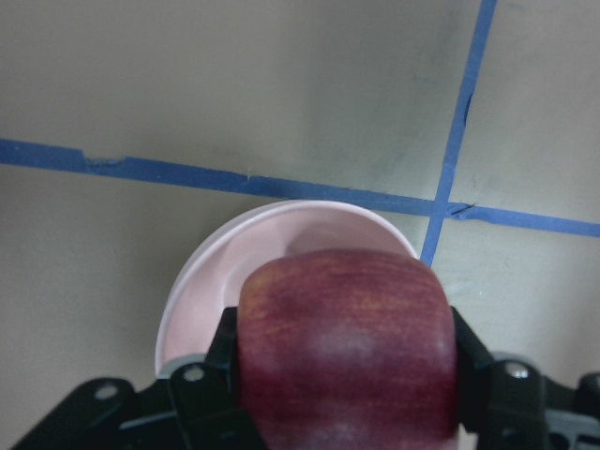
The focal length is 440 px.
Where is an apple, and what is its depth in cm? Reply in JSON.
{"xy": [347, 330], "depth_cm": 11.7}
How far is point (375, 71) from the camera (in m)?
0.226
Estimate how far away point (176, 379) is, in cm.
10.4
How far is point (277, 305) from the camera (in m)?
0.124
